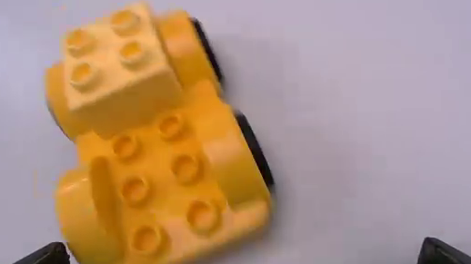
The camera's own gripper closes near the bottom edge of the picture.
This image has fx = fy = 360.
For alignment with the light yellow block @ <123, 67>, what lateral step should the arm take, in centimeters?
left: 3.7 centimeters
